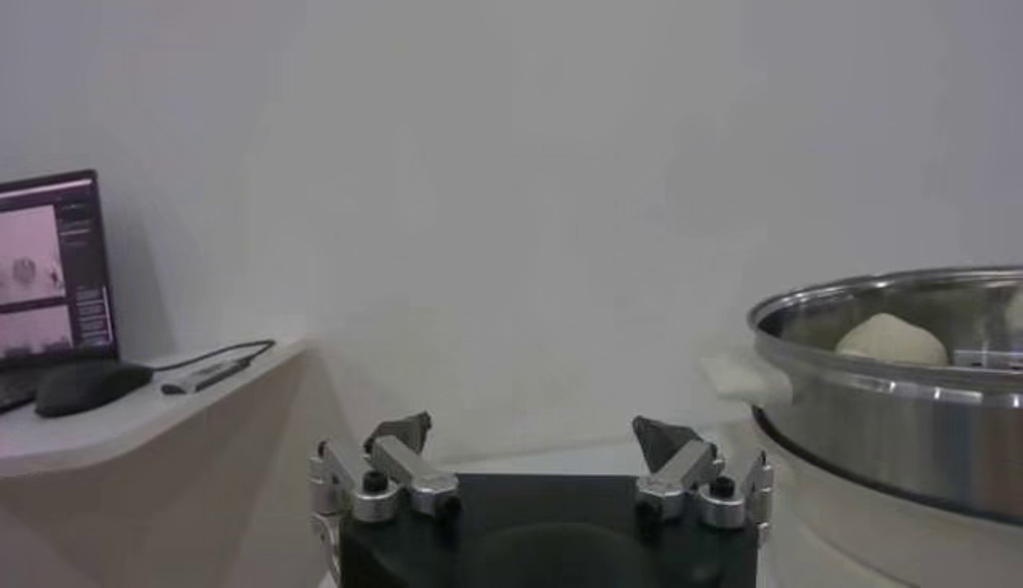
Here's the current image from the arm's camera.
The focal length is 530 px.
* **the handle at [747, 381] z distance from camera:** 13.8 inches
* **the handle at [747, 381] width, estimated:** 1.8 inches
